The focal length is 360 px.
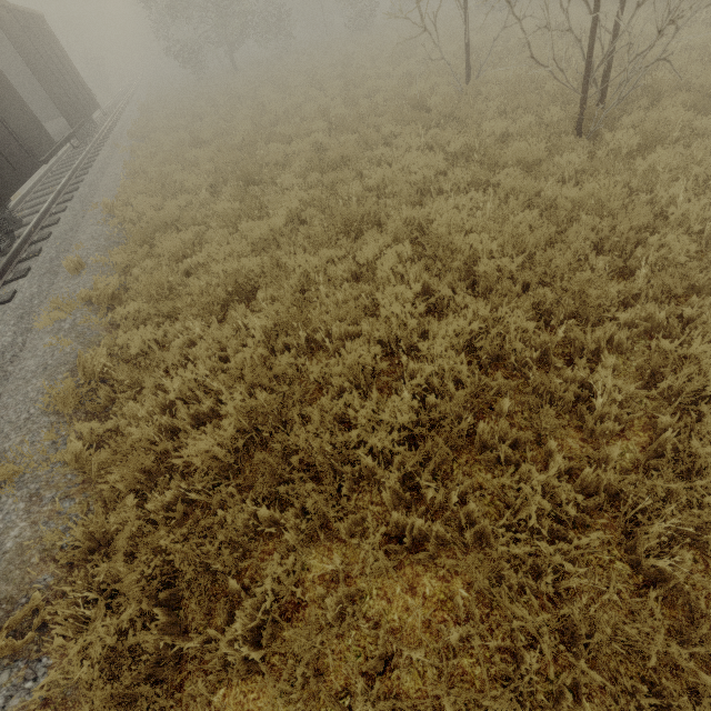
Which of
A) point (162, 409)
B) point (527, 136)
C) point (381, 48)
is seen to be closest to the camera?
point (162, 409)

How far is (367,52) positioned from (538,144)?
1710cm

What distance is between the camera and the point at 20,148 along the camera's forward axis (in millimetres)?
8891

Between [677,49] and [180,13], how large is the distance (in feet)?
87.7

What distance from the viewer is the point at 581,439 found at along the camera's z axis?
127 inches

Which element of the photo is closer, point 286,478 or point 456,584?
point 456,584

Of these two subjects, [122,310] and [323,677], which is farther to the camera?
[122,310]

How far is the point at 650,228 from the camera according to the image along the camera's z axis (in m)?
4.70

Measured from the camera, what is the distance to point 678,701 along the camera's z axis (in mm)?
1888

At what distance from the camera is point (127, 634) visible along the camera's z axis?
9.35 feet

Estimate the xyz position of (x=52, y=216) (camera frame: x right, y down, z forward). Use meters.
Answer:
(-8.73, -4.02, 10.25)

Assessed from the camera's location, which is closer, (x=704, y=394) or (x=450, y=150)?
(x=704, y=394)

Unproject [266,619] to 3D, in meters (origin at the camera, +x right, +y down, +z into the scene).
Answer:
(-0.66, 1.94, 2.62)

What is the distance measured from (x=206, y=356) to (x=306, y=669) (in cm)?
365

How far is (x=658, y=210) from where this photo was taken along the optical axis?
15.8 ft

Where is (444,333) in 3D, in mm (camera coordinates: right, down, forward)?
(935, -226, 3717)

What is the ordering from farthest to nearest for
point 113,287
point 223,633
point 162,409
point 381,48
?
point 381,48, point 113,287, point 162,409, point 223,633

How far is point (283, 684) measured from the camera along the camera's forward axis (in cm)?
235

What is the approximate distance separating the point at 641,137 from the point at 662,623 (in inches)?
263

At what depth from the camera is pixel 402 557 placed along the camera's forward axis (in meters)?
2.69

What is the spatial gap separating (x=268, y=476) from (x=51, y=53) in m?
21.3

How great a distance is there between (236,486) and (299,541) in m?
1.07

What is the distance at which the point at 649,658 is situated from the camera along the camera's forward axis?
2.13m
